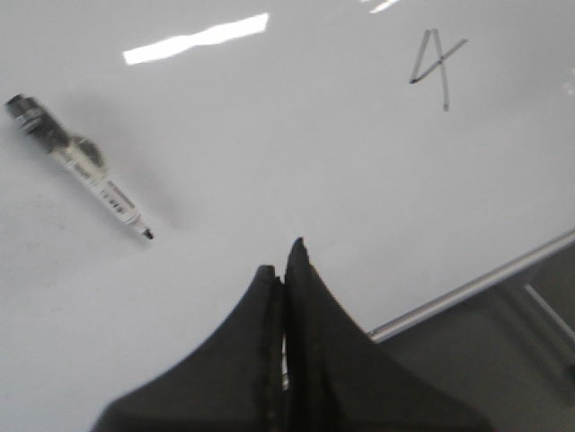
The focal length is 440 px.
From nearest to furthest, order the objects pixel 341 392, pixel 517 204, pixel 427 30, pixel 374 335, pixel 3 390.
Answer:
pixel 341 392 < pixel 3 390 < pixel 427 30 < pixel 374 335 < pixel 517 204

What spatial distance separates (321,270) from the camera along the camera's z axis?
1.437 ft

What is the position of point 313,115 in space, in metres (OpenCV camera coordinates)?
(0.022, -0.072, 0.396)

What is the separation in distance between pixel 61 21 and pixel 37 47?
0.025 meters

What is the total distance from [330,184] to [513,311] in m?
1.089

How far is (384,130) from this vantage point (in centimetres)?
42.8

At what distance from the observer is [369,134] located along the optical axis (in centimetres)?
42.3

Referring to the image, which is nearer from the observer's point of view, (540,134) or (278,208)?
(278,208)

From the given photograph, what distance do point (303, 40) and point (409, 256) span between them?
0.248 meters

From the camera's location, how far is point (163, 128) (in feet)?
1.150

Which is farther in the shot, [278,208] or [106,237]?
[278,208]

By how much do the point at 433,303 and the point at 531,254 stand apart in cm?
14.5

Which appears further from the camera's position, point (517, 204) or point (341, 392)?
point (517, 204)

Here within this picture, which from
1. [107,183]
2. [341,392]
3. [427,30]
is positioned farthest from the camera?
[427,30]

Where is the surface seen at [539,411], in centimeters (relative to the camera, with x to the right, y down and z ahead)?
(61.7, 52.9, 108.8)

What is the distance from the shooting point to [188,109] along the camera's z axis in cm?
35.5

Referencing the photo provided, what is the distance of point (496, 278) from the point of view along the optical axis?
51.9cm

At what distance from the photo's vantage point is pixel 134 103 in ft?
1.111

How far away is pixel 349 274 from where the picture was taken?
0.452 meters

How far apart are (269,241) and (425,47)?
0.238 m

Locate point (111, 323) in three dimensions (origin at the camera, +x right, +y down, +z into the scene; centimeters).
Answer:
(-14.8, 10.7, 37.3)

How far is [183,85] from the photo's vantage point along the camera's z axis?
349mm

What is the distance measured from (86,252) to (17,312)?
0.068m
